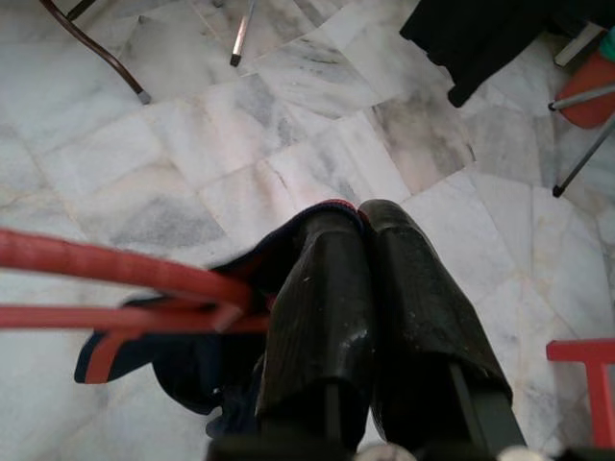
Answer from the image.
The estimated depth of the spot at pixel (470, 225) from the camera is 102 centimetres.
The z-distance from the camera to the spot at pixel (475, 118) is 121 centimetres.
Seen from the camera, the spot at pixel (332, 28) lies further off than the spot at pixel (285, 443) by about 117 centimetres.
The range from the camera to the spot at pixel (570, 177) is 112 centimetres.
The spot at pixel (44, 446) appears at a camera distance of 63 centimetres.
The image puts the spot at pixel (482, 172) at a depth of 111 centimetres.
